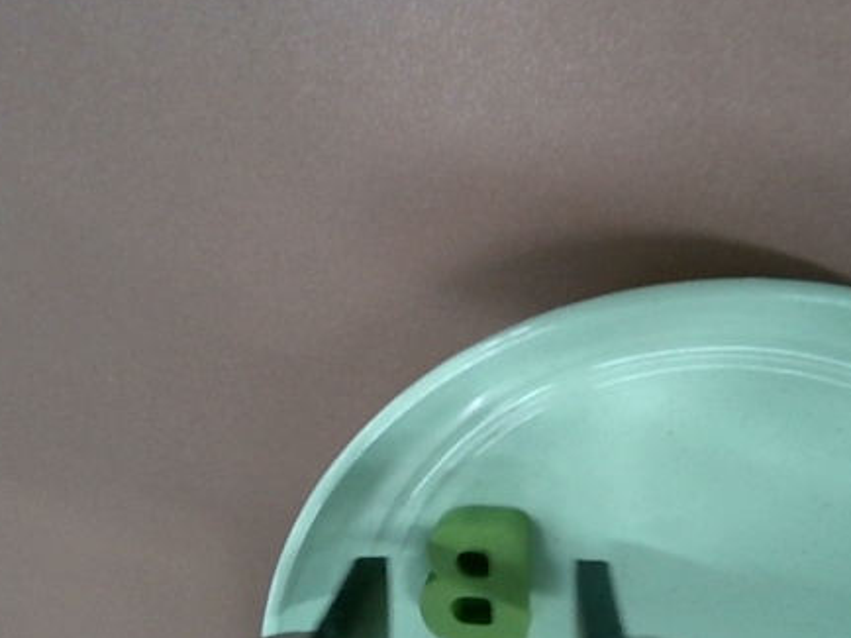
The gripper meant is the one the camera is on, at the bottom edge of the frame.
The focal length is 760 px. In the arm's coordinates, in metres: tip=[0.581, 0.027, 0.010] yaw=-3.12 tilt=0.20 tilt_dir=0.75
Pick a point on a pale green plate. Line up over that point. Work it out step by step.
Pale green plate: at (844, 485)
Spot straight below the gripper: (481, 621)
Offset right in the image ≈ 0.077 m
Offset up in the image ≈ 0.032 m
Image right, in the arm's axes = (cos(yaw), sin(yaw)) = (cos(-3.12), sin(-3.12)) = (-1.000, -0.022)
Image up, in the arm's axes = (-sin(yaw), cos(yaw)) = (0.022, -1.000)
Move = offset right × image right + offset up × image up = 0.077 × (-1.000, -0.022) + 0.032 × (0.022, -1.000) = (-0.076, -0.034) m
Target = tip + move = (0.581, 0.027) + (-0.076, -0.034) = (0.505, -0.007) m
Distance to move = √((-0.076)² + (-0.034)²) = 0.083 m
Lined up before moving (within 0.02 m)? 0.083 ≥ 0.02, so no
